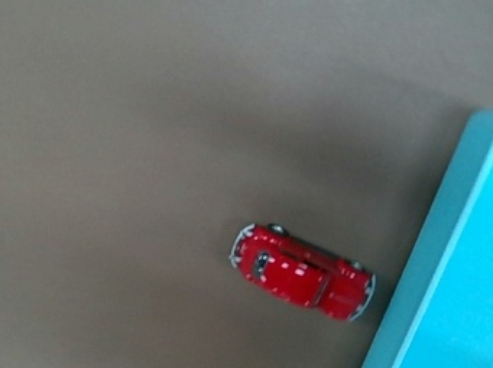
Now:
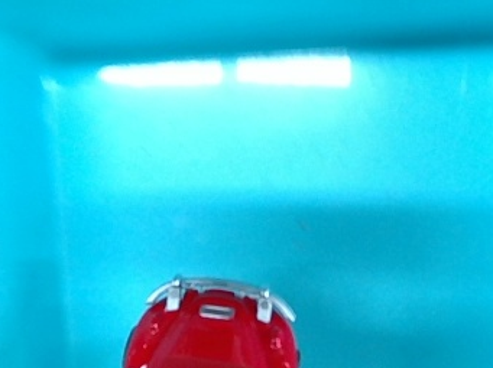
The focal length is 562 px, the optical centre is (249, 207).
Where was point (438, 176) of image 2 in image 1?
out of view
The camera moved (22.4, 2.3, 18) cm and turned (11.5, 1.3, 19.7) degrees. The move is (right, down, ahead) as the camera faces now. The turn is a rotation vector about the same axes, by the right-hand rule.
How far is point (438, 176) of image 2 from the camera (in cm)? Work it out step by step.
Match in image 1: out of view, so can't triangulate
Depth ~ 24.0 cm
